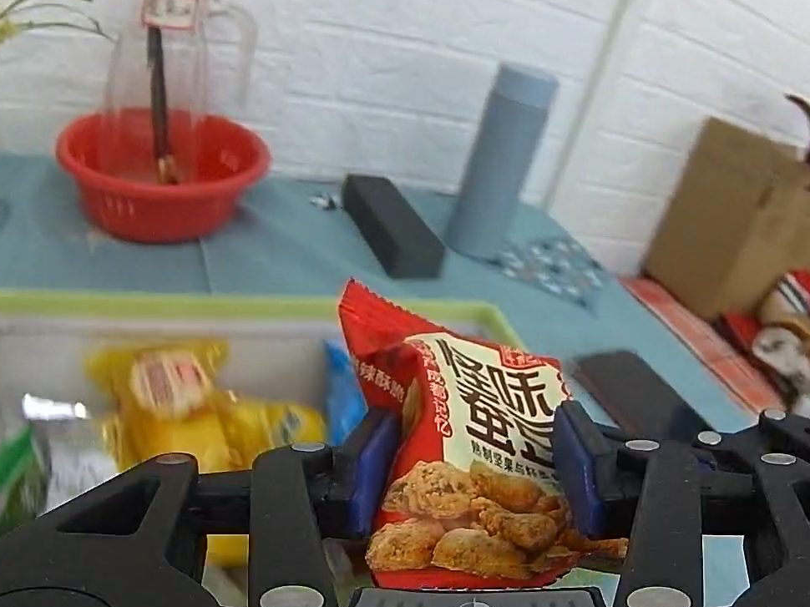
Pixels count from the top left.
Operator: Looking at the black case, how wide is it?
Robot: About 57 millimeters
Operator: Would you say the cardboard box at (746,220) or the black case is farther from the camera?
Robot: The cardboard box
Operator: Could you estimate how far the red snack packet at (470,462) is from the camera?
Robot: About 134 millimeters
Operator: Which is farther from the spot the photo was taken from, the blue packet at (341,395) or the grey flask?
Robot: The grey flask
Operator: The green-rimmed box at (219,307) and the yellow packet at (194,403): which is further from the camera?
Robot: The green-rimmed box
